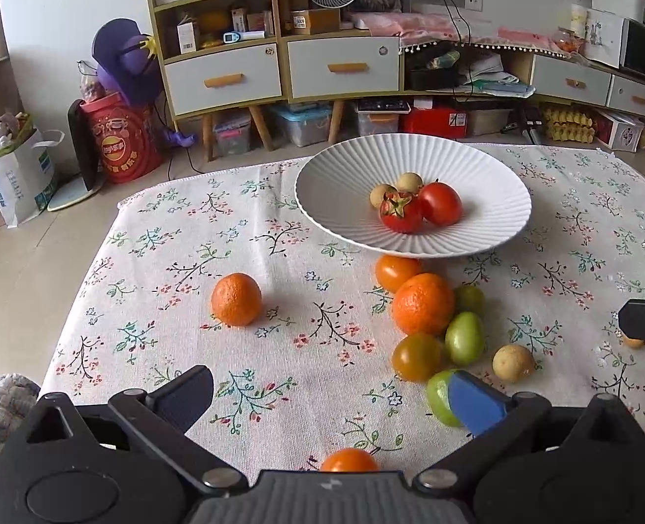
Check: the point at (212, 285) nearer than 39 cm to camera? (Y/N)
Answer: Y
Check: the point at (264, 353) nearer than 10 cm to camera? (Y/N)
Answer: N
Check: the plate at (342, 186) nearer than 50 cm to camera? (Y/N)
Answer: Y
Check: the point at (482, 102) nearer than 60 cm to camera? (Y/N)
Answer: N
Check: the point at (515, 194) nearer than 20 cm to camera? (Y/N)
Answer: N
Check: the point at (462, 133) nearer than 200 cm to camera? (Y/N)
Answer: Y
